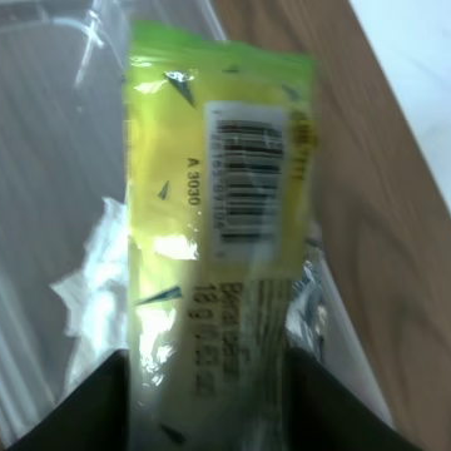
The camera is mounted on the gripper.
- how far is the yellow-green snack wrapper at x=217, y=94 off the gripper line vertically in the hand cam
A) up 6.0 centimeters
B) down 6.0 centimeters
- A) up 6.0 centimeters
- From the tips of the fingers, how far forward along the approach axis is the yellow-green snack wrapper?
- 1.1 centimeters
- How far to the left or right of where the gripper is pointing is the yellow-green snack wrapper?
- Right 0.3 centimeters
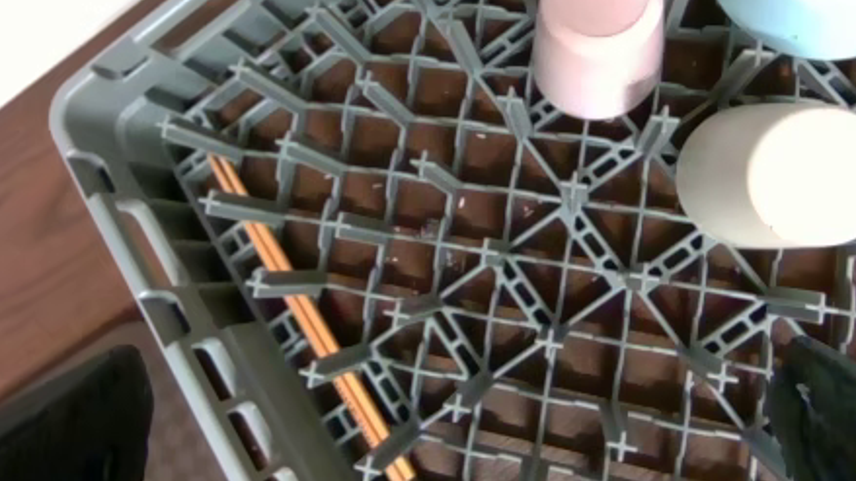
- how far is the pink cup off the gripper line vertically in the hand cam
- Up 1.9 centimeters
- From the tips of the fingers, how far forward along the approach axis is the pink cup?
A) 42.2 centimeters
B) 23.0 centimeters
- B) 23.0 centimeters
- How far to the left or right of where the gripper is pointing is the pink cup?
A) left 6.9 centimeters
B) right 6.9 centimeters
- B) right 6.9 centimeters
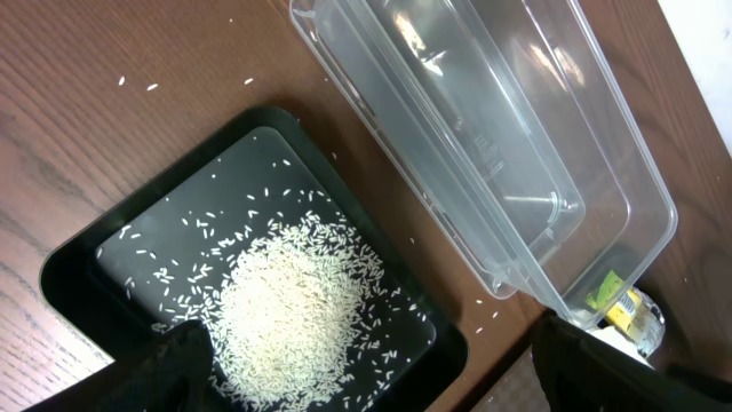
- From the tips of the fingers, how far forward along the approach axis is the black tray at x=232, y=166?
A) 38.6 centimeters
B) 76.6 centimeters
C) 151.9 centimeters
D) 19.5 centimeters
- D) 19.5 centimeters
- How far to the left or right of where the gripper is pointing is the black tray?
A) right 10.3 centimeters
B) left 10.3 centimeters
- B) left 10.3 centimeters
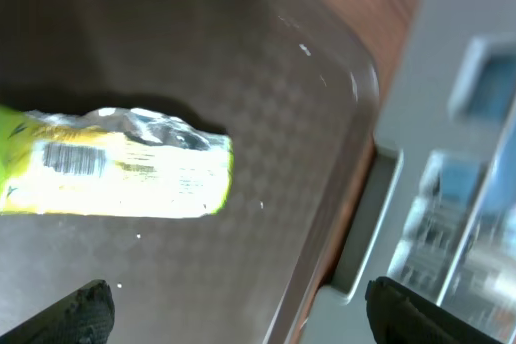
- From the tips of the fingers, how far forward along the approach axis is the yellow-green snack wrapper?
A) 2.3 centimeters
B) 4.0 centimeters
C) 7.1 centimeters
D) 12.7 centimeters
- C) 7.1 centimeters
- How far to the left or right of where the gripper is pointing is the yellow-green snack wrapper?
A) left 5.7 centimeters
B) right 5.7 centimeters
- A) left 5.7 centimeters
